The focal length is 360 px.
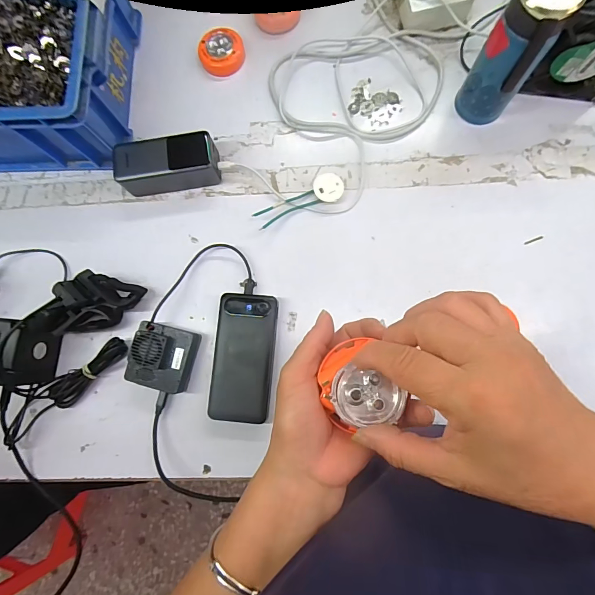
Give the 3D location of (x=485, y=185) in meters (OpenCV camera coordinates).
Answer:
(0.252, -0.151, 0.484)

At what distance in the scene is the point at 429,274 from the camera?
1.531ft

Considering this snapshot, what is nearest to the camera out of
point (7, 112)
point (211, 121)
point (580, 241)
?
point (7, 112)

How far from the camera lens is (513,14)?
1.183ft

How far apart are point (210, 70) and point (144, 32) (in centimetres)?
13.7

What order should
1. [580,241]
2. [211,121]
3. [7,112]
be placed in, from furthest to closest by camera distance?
[211,121] → [580,241] → [7,112]

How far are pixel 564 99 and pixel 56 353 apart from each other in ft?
2.52

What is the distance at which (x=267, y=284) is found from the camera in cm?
48.2

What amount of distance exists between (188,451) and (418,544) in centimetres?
32.5

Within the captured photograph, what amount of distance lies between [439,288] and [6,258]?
0.60 m

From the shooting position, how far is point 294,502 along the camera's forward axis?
0.23 metres

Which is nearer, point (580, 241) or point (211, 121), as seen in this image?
point (580, 241)

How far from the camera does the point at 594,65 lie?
43.5cm

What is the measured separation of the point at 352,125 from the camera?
510 millimetres

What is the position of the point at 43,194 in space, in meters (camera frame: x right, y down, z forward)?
(-0.377, -0.153, 0.536)

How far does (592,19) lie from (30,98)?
677 millimetres

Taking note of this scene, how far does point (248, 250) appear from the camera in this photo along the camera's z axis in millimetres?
492

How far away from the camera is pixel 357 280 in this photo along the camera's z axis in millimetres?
468

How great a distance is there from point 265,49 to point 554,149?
42.8 centimetres

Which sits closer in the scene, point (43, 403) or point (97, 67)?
point (97, 67)

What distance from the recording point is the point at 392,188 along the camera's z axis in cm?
48.9

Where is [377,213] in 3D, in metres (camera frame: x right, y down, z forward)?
(0.108, -0.112, 0.481)
